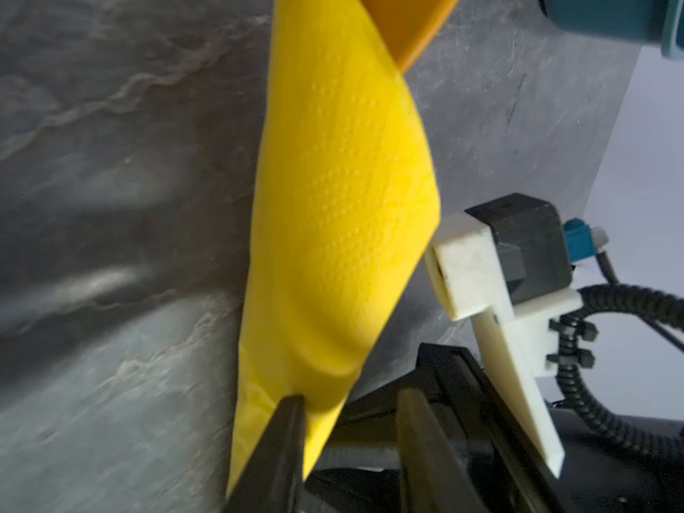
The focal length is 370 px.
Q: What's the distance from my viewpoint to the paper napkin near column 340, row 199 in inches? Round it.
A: Somewhere near 3 in.
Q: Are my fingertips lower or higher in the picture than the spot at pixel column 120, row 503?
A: In the picture, the fingertips appear higher than the spot at pixel column 120, row 503.
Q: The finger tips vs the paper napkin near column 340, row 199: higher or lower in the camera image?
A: The finger tips are lower in the camera image.
